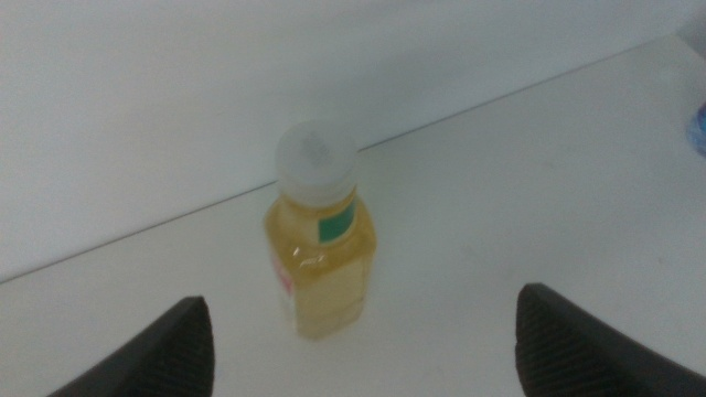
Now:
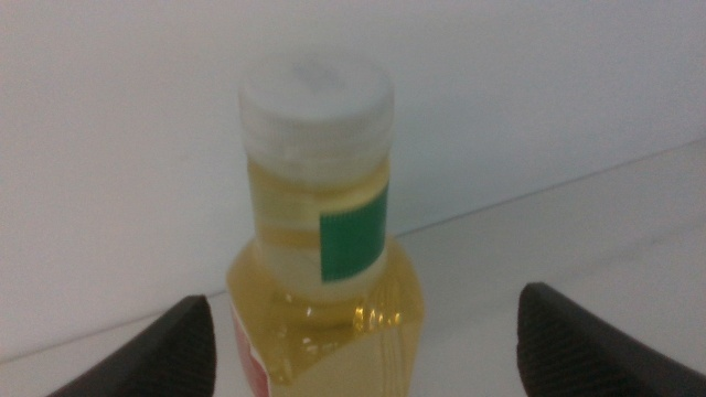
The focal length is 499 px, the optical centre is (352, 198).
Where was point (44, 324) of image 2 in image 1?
[127, 225]
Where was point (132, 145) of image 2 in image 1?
[179, 114]
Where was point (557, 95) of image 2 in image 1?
[513, 32]
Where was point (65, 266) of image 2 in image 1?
[138, 190]
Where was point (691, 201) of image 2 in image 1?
[625, 105]
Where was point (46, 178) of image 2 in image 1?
[123, 141]
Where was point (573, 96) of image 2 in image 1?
[527, 30]
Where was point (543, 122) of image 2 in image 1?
[500, 54]
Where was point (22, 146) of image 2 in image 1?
[105, 123]
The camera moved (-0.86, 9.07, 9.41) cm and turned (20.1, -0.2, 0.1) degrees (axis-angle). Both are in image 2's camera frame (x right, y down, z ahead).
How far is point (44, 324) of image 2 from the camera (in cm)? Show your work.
Same point in image 1: (127, 225)
Lens distortion: small
Corrected for the turn = (127, 225) rotated by (-20.1, 0.2, -0.1) degrees = (110, 412)
Parallax in y = 412 - 324 = 88 px
Pixels from centre = 412 - 198 = 214 px
Depth = (focal length * move down - pixels from centre * move ahead) / parallax = (499 * 9.07 - 214 * 9.41) / 88 = (4525.93 - 2013.74) / 88 = 2512.19 / 88 = 28.5 cm
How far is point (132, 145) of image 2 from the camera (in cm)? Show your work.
Same point in image 1: (179, 114)
Lens distortion: small
Corrected for the turn = (179, 114) rotated by (-20.1, 0.2, -0.1) degrees = (180, 291)
Parallax in y = 291 - 145 = 146 px
Pixels from centre = 291 - 198 = 93 px
Depth = (focal length * move down - pixels from centre * move ahead) / parallax = (499 * 9.07 - 93 * 9.41) / 146 = (4525.93 - 875.13) / 146 = 3650.8 / 146 = 25.0 cm
